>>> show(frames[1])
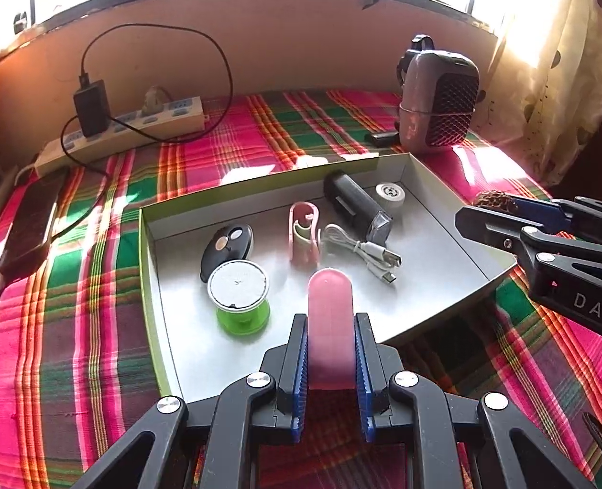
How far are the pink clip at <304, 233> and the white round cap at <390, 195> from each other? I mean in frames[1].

~8.5 cm

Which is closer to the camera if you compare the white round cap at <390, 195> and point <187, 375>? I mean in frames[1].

point <187, 375>

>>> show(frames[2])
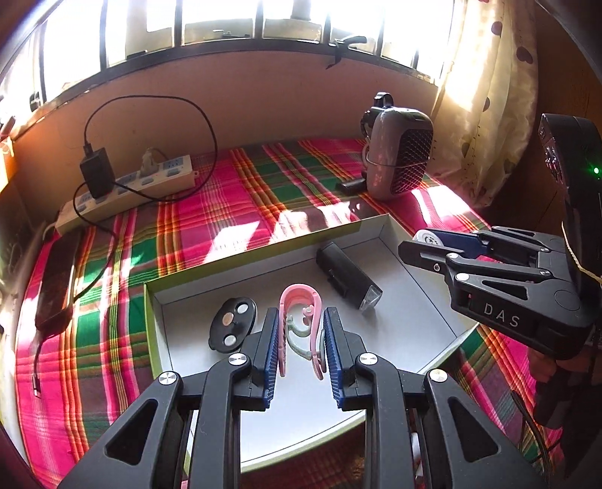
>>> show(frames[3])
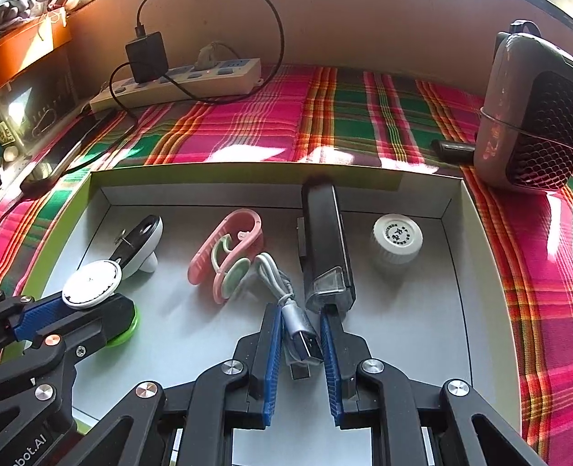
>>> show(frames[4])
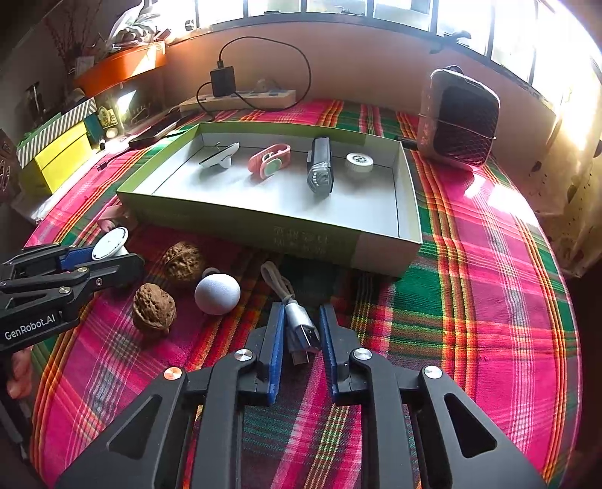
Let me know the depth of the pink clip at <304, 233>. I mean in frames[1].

~21.0 cm

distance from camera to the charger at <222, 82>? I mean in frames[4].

~36.6 cm

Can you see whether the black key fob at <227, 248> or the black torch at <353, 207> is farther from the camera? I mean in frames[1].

the black torch

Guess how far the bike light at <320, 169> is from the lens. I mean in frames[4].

~17.9 cm

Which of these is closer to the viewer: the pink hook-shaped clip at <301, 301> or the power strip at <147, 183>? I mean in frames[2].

the pink hook-shaped clip

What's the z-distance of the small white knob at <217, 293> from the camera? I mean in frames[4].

~11.4 cm

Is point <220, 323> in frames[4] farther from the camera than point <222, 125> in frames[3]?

nope

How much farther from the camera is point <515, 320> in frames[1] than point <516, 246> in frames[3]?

3.1 cm

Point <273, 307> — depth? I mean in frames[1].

~18.4 cm

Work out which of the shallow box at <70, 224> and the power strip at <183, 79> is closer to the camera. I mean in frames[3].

the shallow box

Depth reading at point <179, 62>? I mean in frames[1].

~36.3 cm

